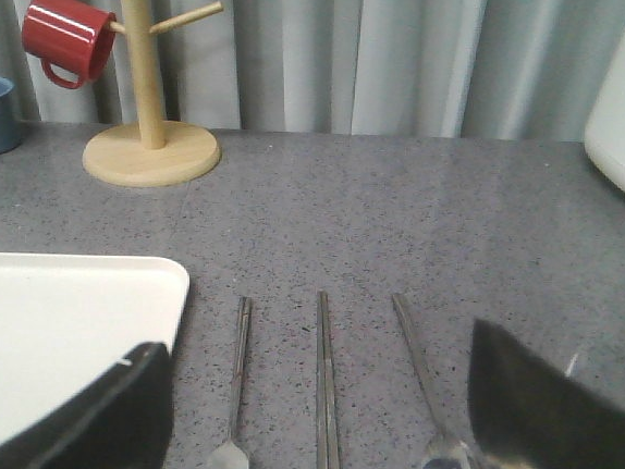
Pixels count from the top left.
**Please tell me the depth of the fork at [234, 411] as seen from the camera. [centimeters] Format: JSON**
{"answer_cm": 34.0}

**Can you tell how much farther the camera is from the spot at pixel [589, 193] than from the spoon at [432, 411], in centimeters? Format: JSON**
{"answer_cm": 24.8}

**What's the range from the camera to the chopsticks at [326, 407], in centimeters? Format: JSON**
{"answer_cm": 34.5}

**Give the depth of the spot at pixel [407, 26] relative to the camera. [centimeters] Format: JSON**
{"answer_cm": 62.5}

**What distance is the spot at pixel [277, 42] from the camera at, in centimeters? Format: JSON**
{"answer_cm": 64.9}

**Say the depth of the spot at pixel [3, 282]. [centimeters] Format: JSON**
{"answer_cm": 42.6}

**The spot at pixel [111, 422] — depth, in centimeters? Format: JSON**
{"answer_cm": 8.6}

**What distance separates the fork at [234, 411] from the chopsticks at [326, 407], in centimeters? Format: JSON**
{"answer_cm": 5.8}

